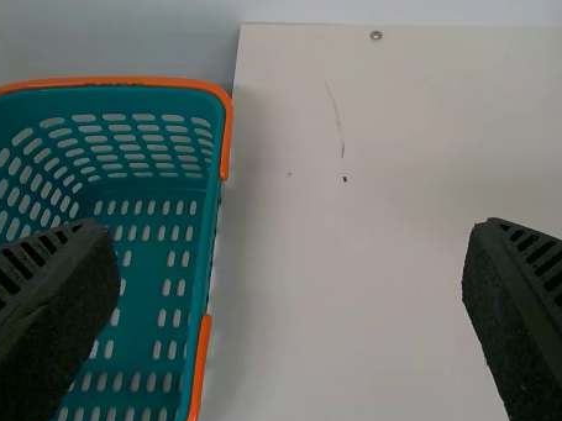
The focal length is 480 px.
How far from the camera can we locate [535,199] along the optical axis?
468mm

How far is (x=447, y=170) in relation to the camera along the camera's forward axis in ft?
1.604

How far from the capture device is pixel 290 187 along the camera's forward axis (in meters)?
0.495

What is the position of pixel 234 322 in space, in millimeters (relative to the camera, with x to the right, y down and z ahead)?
(-41, 100, 441)

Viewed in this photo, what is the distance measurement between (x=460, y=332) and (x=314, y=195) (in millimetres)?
189

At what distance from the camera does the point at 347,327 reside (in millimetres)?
431

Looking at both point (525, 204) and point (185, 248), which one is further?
point (185, 248)

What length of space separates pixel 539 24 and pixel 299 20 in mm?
298

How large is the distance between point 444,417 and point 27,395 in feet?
1.256

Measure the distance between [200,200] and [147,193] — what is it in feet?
0.241

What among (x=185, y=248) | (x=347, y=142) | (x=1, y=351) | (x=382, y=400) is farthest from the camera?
(x=185, y=248)

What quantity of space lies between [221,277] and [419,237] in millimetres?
192

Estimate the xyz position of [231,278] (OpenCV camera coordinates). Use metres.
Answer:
(-0.045, 0.063, 0.459)

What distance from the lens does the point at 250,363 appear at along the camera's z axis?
42.5 centimetres

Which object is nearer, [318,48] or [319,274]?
[319,274]

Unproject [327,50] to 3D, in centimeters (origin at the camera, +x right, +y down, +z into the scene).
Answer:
(5.7, -19.3, 56.8)

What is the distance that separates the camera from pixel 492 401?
1.296ft

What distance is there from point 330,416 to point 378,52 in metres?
0.400

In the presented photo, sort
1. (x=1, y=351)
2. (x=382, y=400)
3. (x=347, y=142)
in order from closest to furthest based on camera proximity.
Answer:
(x=1, y=351) < (x=382, y=400) < (x=347, y=142)

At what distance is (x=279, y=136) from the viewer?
0.521 meters

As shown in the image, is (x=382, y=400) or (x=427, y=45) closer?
(x=382, y=400)

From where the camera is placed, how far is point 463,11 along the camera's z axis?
0.554 metres

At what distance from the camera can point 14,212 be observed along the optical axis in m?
0.541
